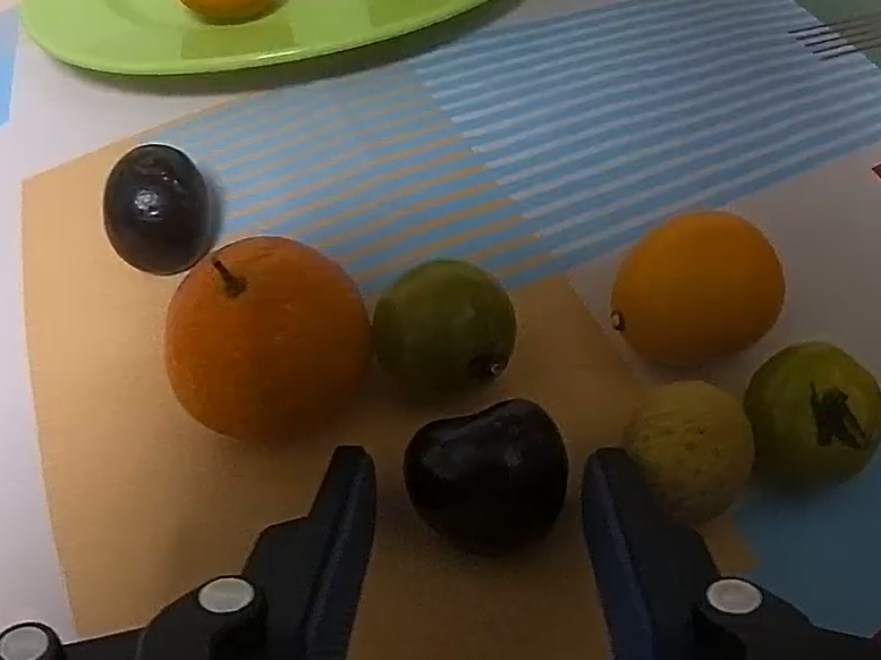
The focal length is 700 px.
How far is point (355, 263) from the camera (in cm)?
16.2
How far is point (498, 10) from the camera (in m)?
0.23
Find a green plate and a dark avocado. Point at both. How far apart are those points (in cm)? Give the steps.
Green plate: at (99, 2), depth ≈ 21.7 cm
Dark avocado: at (489, 479), depth ≈ 10.9 cm
Gap across the image ≈ 19.9 cm
Depth gap = 21.7 - 10.9 = 10.8 cm
Total distance = √(gap across the image² + depth gap²) = √(19.9² + 10.8²) = 22.6 cm
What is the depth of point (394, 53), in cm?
21.3
